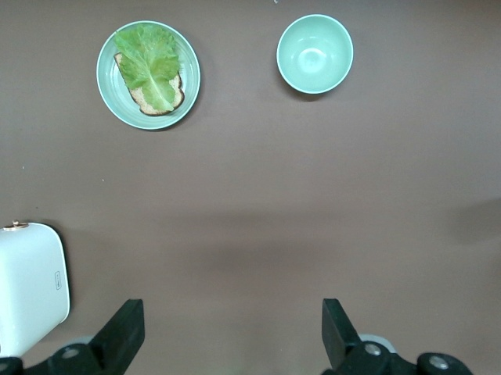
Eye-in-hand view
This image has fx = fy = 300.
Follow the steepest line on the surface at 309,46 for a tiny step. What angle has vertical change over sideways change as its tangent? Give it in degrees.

13

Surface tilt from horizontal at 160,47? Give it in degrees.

19

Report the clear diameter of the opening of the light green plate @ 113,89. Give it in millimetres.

187

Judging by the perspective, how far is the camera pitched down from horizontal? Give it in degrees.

82

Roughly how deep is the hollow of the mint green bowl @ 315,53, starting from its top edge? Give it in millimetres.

37

